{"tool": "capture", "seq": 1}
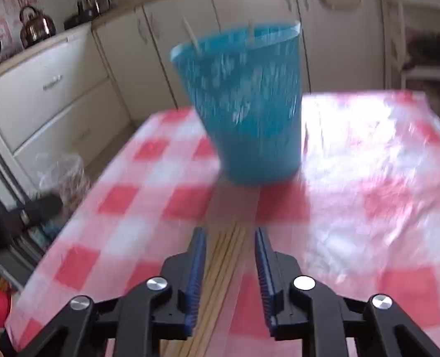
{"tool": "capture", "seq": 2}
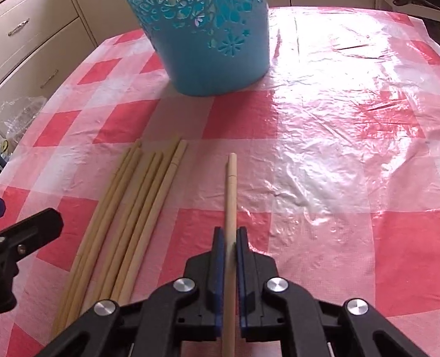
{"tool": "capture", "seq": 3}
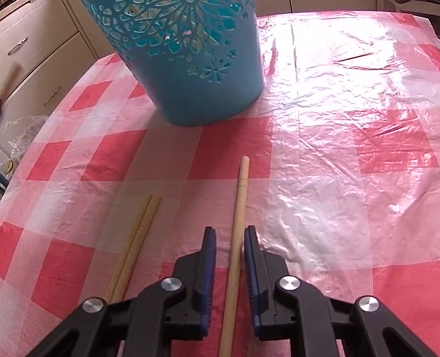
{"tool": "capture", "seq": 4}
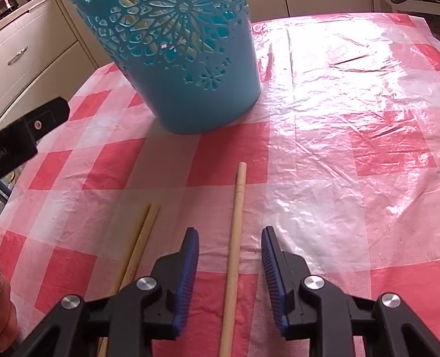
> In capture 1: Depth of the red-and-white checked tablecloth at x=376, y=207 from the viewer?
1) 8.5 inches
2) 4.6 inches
1)
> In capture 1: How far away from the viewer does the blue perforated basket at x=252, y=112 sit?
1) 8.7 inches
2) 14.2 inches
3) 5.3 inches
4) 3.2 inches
1)
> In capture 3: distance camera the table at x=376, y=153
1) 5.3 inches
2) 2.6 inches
1)
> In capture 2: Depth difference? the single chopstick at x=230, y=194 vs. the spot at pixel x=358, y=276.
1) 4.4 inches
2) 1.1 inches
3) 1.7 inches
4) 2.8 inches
3)
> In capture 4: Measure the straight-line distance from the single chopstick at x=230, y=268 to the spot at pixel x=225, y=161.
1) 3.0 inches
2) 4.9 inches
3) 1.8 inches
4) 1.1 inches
1)
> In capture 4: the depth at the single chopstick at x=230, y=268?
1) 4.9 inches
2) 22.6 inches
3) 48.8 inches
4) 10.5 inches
1)
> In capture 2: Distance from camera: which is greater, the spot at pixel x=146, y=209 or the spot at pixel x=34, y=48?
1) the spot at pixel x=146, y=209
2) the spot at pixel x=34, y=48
2)
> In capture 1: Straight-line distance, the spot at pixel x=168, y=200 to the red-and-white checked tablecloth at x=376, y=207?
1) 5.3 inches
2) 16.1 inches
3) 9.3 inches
3)
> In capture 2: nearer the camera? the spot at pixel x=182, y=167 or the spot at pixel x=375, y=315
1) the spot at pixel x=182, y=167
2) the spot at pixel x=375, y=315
2)
